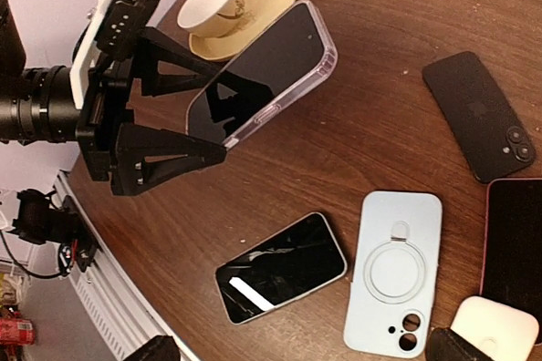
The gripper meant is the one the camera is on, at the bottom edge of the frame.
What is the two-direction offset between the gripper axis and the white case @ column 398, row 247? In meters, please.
0.089 meters to the right and 0.067 meters down

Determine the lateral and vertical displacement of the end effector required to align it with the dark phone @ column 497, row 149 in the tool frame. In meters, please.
0.191 meters to the right and 0.020 meters up

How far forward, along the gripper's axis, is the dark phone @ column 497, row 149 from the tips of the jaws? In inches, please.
~7.3 inches

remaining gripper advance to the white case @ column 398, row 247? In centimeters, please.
~15.7 centimeters

